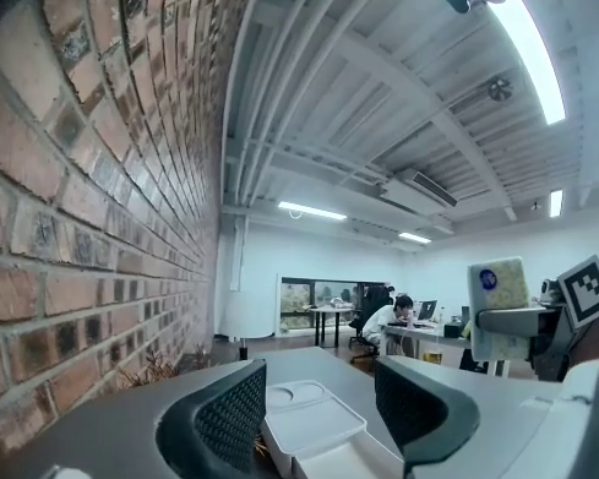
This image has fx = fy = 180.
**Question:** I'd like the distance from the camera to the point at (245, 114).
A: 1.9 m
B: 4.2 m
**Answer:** A

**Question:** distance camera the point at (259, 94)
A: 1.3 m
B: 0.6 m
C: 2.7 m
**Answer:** A

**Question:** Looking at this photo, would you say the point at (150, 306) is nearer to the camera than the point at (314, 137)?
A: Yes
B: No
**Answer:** A

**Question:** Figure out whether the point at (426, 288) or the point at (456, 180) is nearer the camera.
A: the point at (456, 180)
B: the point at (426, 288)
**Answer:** A

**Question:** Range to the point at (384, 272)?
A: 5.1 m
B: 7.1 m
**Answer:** A

